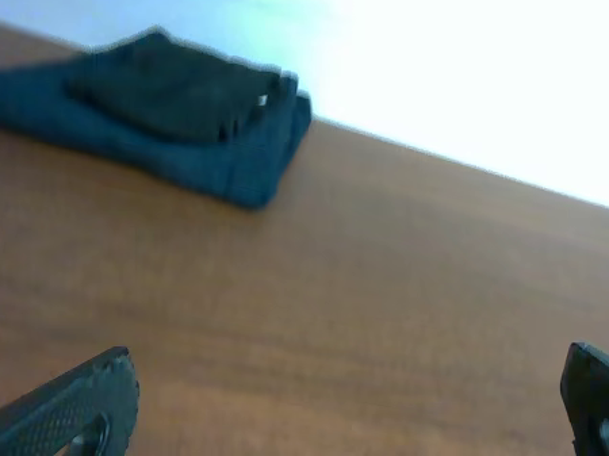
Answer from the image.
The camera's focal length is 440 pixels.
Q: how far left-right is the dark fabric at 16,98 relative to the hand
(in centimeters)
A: Left by 27.8 centimeters
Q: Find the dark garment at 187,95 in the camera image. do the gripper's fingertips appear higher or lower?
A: Lower
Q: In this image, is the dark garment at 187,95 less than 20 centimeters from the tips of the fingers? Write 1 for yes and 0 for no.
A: 0
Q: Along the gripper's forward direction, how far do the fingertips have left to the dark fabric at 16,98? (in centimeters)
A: 29.3 centimeters
